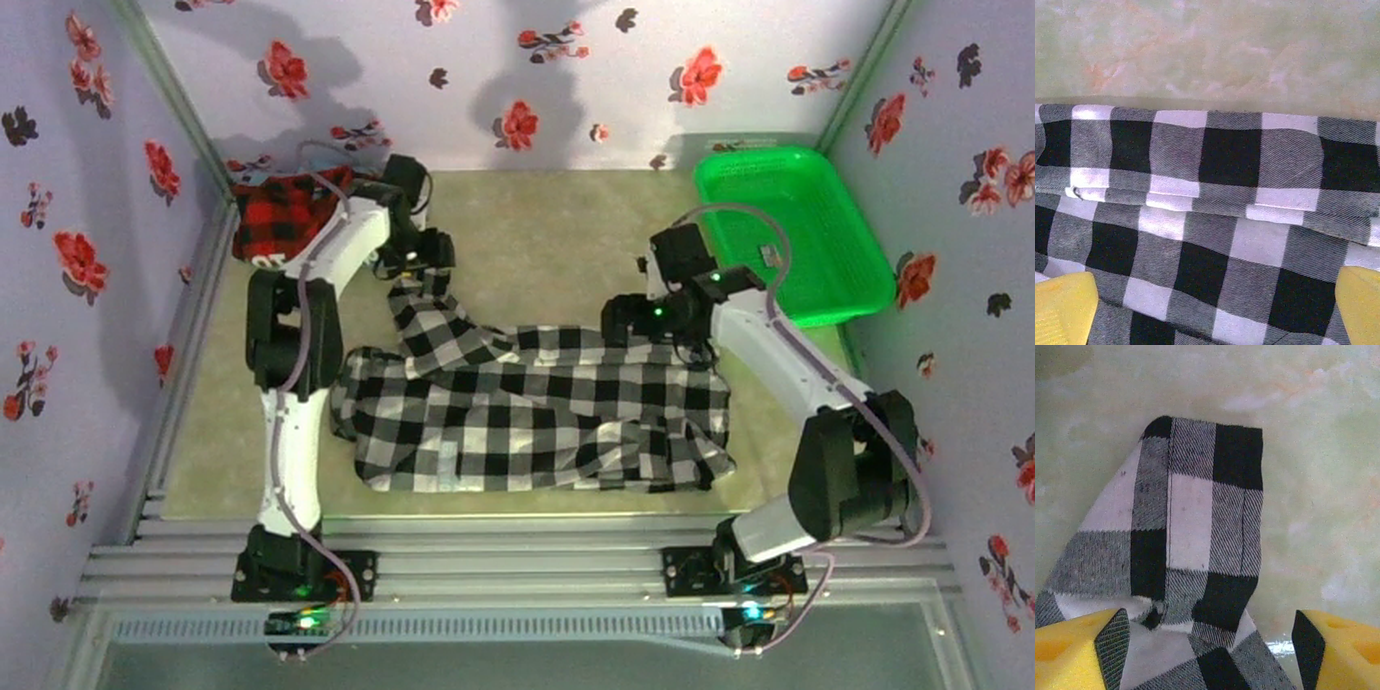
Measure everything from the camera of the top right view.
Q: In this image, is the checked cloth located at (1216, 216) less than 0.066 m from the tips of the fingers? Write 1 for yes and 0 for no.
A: 0
